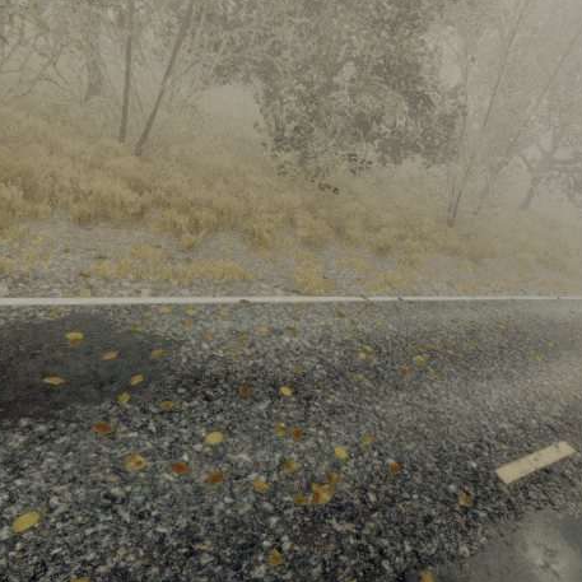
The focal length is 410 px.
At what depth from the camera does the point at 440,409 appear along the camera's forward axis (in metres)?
4.64

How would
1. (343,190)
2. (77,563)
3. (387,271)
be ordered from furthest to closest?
(343,190)
(387,271)
(77,563)

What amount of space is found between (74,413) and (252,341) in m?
2.03

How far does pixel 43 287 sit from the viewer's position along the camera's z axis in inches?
206

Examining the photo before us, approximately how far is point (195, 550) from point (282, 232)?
7197 mm

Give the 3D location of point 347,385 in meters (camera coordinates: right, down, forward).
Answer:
(0.67, 1.10, 4.63)

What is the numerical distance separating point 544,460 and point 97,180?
749 cm

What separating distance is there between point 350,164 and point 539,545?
9145 millimetres

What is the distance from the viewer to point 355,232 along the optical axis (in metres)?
9.63

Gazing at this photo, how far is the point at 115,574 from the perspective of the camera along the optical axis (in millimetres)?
2463

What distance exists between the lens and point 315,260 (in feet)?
27.3

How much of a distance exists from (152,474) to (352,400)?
216cm

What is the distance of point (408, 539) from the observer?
3.06m

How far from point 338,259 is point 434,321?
258 centimetres

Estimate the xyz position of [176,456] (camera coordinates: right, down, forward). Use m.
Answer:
(-0.90, 1.33, 3.28)

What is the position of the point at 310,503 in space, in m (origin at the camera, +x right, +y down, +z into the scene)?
(0.16, 1.71, 3.15)

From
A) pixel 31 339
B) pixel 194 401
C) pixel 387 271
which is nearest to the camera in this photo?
pixel 194 401

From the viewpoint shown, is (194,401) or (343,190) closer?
(194,401)

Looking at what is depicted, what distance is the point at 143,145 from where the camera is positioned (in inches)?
416

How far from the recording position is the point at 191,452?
132 inches

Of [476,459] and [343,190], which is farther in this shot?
[343,190]

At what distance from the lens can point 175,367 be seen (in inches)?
167

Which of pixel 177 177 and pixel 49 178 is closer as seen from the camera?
pixel 49 178
